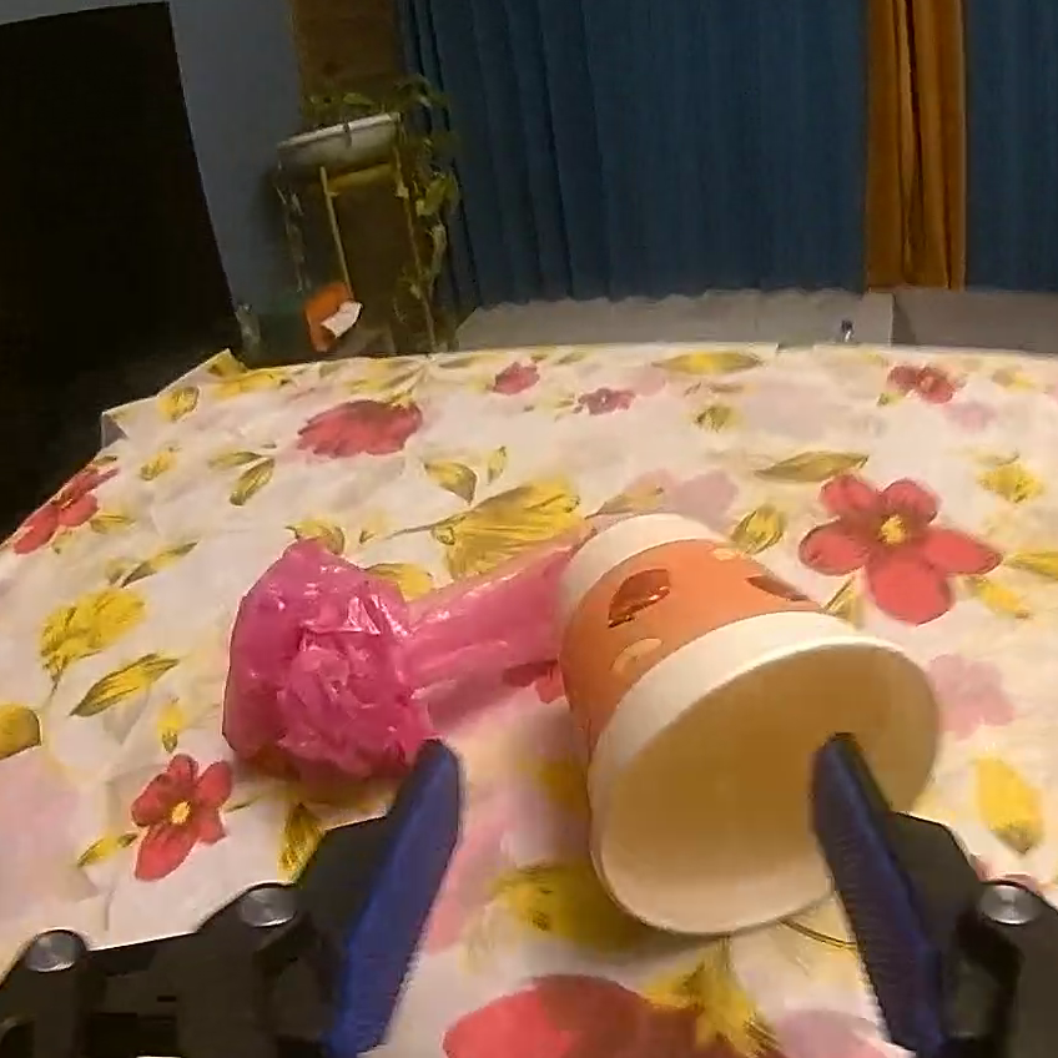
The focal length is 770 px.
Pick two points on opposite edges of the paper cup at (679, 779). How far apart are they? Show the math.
Actual size ≈ 6.4 cm
Endpoints: (608, 893), (797, 595)
Size in the image = √((797 − 608)² + (893 − 595)²) = 353 px
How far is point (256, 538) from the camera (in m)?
0.301
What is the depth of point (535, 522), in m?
0.287
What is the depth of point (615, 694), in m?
0.134
